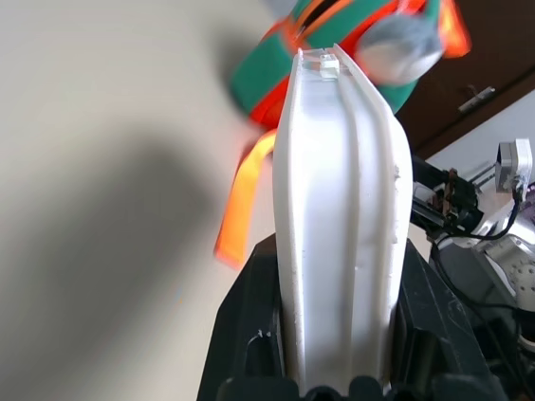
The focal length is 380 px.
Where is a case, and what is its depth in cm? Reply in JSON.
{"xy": [337, 218], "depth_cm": 7.8}
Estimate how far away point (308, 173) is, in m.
0.08
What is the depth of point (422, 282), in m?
0.09
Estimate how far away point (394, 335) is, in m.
0.09
